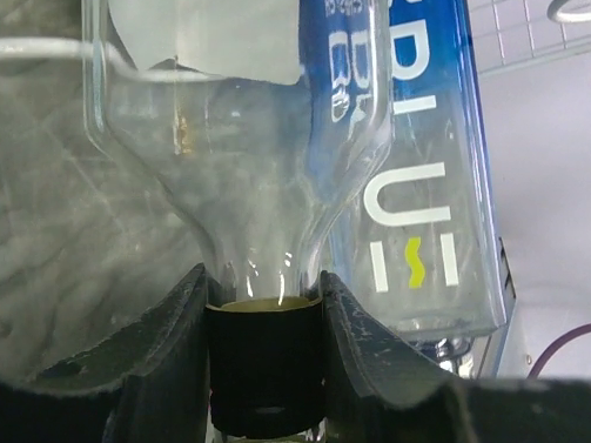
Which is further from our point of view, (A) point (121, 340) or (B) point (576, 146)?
(B) point (576, 146)

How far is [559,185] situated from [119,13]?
0.439 metres

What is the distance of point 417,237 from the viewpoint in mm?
185

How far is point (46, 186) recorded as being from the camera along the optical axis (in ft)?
0.413

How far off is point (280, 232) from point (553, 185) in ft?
1.344

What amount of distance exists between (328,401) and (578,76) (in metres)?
0.392

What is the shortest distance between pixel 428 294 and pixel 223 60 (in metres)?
0.117

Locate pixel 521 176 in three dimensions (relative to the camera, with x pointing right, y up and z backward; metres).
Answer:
(0.207, 0.041, -0.464)

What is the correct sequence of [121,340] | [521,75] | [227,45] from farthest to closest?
[521,75]
[227,45]
[121,340]

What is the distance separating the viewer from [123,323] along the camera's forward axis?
0.140 meters

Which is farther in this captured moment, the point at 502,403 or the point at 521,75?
the point at 521,75

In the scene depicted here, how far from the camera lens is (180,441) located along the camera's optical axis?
0.097m

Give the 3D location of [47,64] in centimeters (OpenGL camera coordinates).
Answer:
(-6.4, 4.0, -12.9)

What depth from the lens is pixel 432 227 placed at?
0.602ft

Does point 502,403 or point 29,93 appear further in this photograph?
point 29,93

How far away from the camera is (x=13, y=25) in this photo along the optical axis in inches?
4.83

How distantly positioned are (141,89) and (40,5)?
1.73 inches

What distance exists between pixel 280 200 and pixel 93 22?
0.193 feet

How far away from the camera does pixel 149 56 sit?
0.112 metres

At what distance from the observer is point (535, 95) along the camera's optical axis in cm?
42.6

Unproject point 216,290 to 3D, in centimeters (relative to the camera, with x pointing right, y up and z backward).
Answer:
(-1.9, -1.7, -12.3)

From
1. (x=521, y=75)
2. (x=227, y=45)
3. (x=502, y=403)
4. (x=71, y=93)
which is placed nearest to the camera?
(x=502, y=403)

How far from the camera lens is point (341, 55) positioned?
0.388 ft
